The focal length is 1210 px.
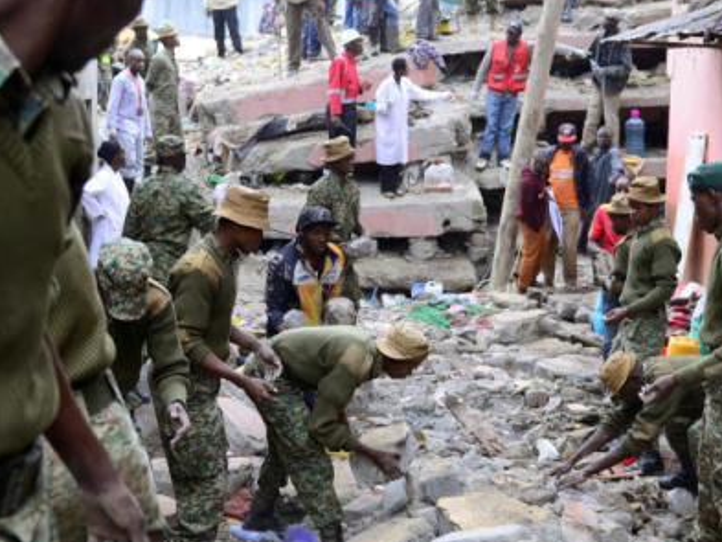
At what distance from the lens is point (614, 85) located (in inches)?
712

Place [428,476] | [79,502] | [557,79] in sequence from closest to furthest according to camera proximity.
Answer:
[79,502]
[428,476]
[557,79]

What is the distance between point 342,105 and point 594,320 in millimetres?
5433

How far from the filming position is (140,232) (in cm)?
836

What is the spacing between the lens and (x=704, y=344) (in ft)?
19.0

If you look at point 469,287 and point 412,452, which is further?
point 469,287

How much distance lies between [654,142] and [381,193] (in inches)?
214

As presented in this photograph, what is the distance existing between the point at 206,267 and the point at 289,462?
1.18m

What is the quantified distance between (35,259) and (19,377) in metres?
0.19

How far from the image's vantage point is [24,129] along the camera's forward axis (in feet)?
5.96

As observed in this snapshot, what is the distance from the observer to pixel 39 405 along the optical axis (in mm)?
1946

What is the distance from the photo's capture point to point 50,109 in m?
1.90

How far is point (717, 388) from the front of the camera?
5622mm

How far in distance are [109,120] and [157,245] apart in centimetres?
516

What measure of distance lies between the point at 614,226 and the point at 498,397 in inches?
67.5

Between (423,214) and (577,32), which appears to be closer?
(423,214)

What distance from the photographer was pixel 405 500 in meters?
7.22

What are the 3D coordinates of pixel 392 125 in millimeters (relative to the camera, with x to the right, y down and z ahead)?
(405, -1835, 15384)

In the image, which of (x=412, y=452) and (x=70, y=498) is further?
(x=412, y=452)

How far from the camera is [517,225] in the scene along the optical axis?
1362 centimetres

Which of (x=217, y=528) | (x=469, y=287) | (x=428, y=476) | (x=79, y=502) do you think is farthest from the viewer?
(x=469, y=287)

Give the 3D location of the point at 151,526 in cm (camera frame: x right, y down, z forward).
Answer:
(-52, 64, 301)

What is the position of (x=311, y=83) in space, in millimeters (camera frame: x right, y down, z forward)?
(-707, -2708, 17641)
